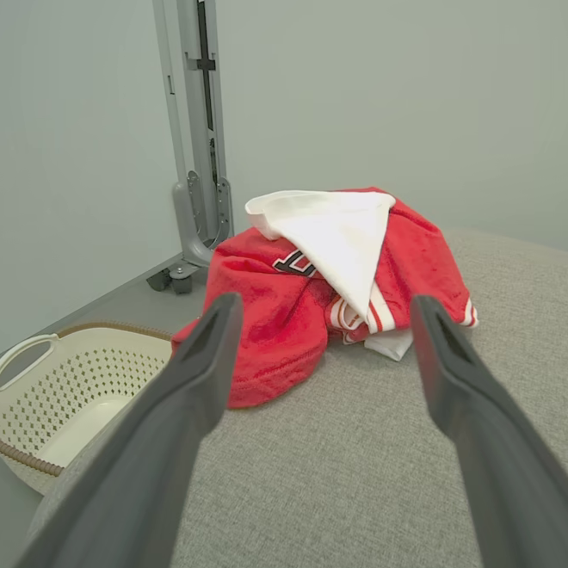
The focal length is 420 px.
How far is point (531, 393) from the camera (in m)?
0.274
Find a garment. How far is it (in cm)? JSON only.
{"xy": [334, 258], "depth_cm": 29.5}
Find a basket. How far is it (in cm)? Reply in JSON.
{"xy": [35, 416], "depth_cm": 63.8}
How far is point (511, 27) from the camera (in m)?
0.632
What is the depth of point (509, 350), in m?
0.309
